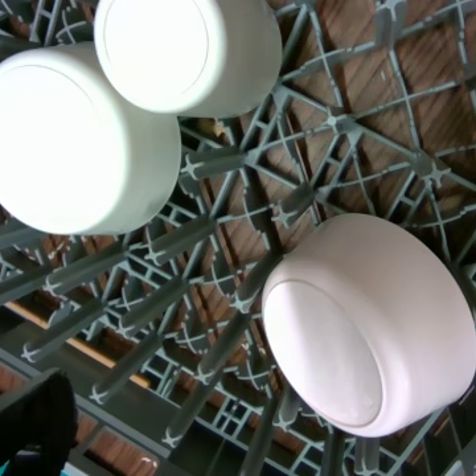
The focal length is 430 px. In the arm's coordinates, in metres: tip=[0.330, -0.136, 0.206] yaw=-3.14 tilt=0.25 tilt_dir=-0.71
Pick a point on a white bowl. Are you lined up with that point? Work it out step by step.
White bowl: at (370, 328)
Going straight down, the gripper lands at: (328, 241)
Gap right in the image ≈ 0.023 m
Gap up in the image ≈ -0.028 m
Image right, in the arm's axes = (cos(yaw), sin(yaw)) = (cos(-3.14), sin(-3.14)) = (-1.000, -0.002)
Image up, in the arm's axes = (-sin(yaw), cos(yaw)) = (0.002, -1.000)
Move = gap right · image right + gap up · image up = 0.023 · (-1.000, -0.002) + (-0.028) · (0.002, -1.000) = (-0.023, 0.028) m
Goal = tip + move = (0.330, -0.136) + (-0.023, 0.028) = (0.307, -0.108) m
Distance to move = √((-0.023)² + 0.028²) = 0.036 m
Lined up (within 0.02 m)? 0.036 ≥ 0.02, so no
